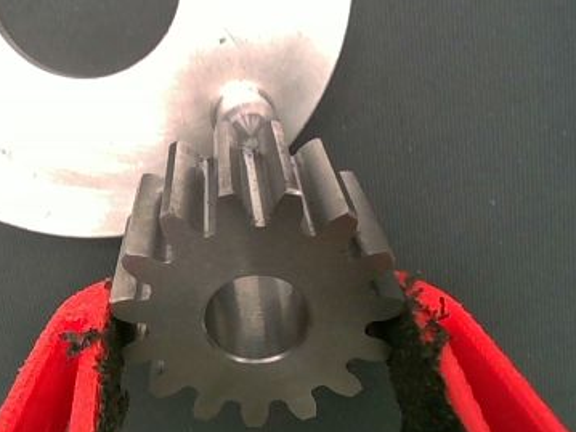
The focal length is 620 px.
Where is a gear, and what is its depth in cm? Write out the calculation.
Location: (249, 321)
Edges: (179, 143), (313, 413)
Size in pixels = √((313 − 179)² + (413 − 143)²) = 301 px
True size ≈ 4.7 cm
Depth = focal length × true size ÷ size in pixels = 620 × 4.7 ÷ 301 = 9.7 cm
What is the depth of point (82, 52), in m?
0.17
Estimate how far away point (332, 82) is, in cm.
16.7
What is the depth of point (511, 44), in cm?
16.7
